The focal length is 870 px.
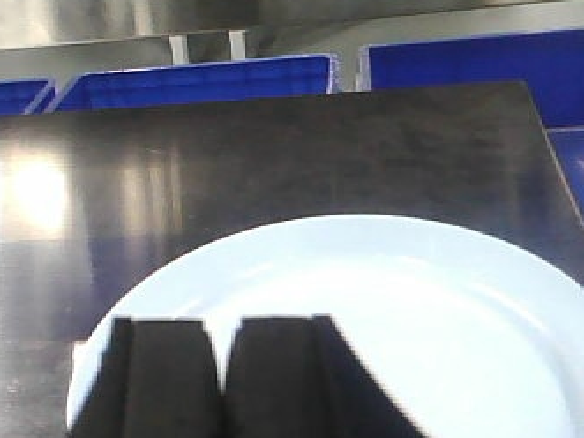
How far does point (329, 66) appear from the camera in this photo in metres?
1.22

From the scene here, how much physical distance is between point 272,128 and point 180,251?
135mm

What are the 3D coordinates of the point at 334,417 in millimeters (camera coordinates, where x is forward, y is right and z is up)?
(92, 4, -20)

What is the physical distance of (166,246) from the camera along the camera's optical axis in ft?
1.37

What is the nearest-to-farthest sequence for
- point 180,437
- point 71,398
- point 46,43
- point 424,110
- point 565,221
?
point 180,437
point 71,398
point 565,221
point 424,110
point 46,43

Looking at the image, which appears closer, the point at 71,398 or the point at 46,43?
the point at 71,398

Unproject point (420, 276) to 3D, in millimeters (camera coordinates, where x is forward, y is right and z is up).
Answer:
(363, 52, -23)

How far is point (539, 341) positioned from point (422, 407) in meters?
0.05

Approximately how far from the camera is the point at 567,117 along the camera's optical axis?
1213 mm

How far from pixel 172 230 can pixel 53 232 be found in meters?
0.06

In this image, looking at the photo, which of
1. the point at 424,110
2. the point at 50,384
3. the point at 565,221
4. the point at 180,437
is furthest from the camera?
the point at 424,110

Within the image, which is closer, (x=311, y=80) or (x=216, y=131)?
(x=216, y=131)

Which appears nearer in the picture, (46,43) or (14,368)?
(14,368)

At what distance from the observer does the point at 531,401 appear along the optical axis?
303 millimetres

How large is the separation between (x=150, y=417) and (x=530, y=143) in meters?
0.40

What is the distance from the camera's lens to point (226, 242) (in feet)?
1.23

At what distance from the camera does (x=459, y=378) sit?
31.5 centimetres

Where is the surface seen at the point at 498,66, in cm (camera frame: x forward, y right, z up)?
(120.7, 27.9, 20.9)

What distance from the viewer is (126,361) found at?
101 mm

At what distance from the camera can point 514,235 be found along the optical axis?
39.4cm

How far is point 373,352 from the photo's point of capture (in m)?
0.33

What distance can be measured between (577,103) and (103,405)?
1191 millimetres

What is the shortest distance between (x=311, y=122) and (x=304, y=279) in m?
0.17
